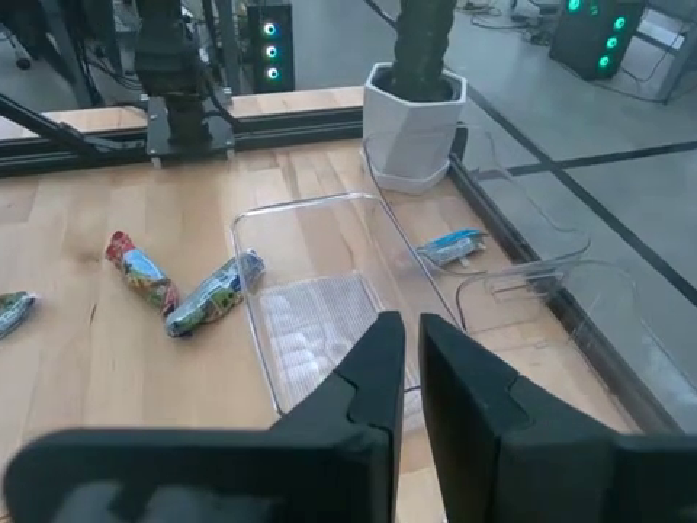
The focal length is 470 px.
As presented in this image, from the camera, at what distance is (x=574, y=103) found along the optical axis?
3.24 meters

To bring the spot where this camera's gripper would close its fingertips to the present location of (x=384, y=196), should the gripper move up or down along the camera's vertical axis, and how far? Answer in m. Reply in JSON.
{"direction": "up", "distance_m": 0.114}

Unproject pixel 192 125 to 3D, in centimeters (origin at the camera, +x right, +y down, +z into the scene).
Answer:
(-23.4, -20.4, 70.7)

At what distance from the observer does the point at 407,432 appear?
43.2cm

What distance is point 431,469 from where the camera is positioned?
1.333 feet

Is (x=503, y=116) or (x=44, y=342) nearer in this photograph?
(x=44, y=342)

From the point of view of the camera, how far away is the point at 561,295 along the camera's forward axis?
1.733ft

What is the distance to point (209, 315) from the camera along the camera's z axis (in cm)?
49.6

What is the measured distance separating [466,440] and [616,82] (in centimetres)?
433.0

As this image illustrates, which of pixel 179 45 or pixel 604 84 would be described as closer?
pixel 179 45

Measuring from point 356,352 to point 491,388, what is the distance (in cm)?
2.4

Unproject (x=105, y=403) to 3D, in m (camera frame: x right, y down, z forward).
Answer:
(-0.224, 0.130, 0.437)

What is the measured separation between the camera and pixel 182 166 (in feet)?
2.41

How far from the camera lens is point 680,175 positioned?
255.8 centimetres

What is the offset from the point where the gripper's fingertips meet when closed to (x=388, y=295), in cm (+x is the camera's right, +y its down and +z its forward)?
(3.3, 2.2, 43.9)

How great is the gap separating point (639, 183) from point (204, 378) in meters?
2.71

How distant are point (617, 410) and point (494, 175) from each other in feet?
1.27

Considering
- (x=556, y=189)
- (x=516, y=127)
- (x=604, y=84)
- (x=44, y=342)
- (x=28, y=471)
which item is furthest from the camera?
(x=604, y=84)

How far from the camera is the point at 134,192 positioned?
68.0 cm

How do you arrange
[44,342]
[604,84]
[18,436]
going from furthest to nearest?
[604,84]
[44,342]
[18,436]

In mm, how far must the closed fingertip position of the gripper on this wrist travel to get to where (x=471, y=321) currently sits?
433

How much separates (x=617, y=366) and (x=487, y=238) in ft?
0.75

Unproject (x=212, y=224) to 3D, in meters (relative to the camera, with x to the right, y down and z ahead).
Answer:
(-0.181, -0.050, 0.631)

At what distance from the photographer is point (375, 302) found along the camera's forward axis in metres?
0.54

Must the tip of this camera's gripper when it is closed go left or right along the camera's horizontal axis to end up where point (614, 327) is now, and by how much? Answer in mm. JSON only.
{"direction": "right", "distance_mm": 270}

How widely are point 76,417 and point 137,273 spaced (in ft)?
0.53

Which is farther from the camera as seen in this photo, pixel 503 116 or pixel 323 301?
pixel 503 116
